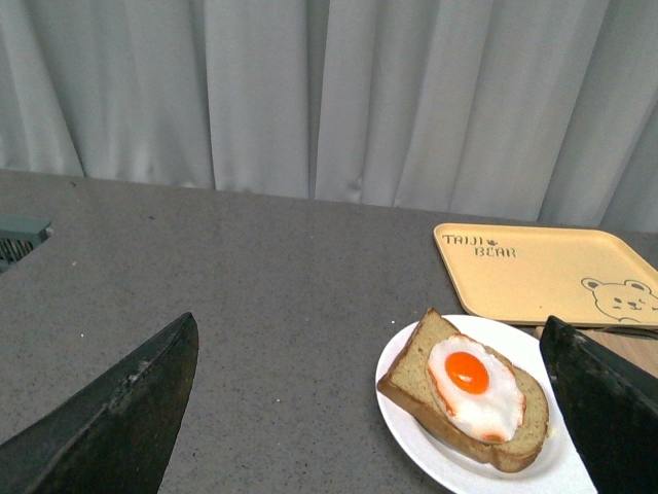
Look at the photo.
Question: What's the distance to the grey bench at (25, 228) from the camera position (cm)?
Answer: 61.1 centimetres

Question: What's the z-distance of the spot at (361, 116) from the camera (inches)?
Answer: 25.5 inches

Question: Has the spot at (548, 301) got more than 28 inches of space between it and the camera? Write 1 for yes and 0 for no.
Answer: 0

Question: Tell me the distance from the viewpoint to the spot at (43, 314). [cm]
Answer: 46.7 centimetres

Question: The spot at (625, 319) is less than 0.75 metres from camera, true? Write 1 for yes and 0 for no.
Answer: 1

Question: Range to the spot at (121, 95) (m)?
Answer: 0.690 metres

